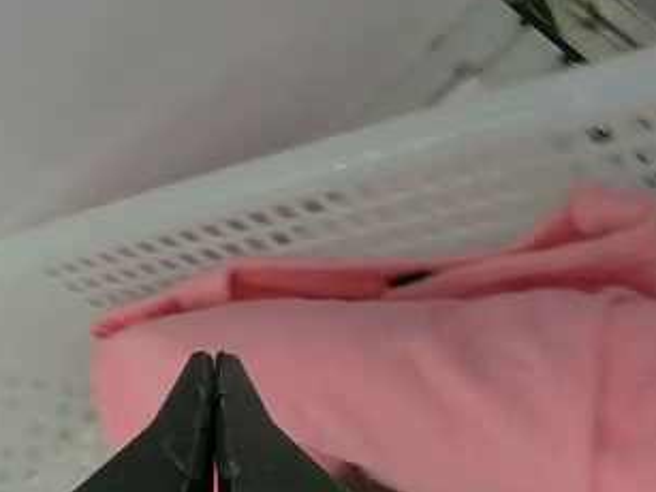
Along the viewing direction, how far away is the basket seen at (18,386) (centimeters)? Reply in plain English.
The camera is separated from the basket seen at (18,386) by 35.8 centimeters.
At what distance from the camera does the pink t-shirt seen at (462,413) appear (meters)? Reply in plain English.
The pink t-shirt seen at (462,413) is at a depth of 0.259 meters.
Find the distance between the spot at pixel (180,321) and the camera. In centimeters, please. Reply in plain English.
Along the camera's viewing axis, the spot at pixel (180,321) is 30.9 centimeters out.
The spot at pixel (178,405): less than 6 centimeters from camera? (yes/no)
No
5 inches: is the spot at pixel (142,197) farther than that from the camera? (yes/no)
Yes
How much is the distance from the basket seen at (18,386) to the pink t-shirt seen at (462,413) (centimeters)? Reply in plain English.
The vector from the basket seen at (18,386) to the pink t-shirt seen at (462,413) has a length of 20.4 centimeters.
